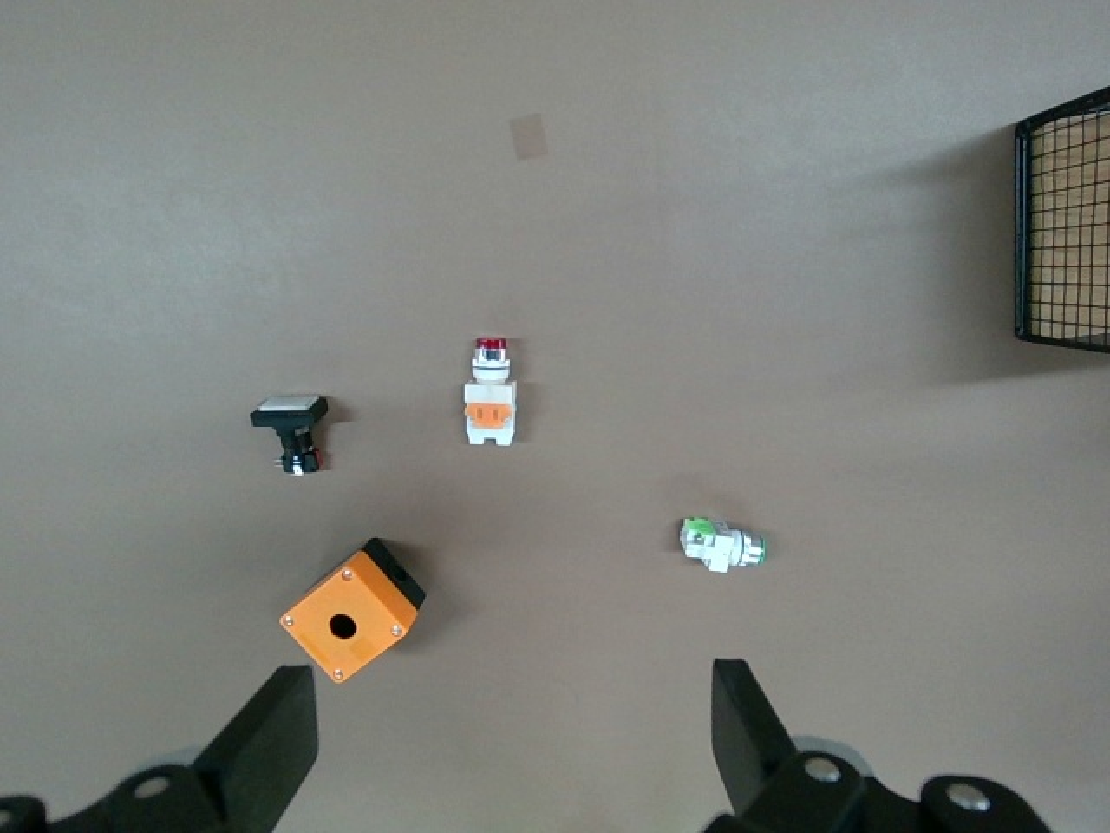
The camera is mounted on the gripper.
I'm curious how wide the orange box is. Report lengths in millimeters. 97 mm
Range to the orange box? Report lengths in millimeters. 518 mm
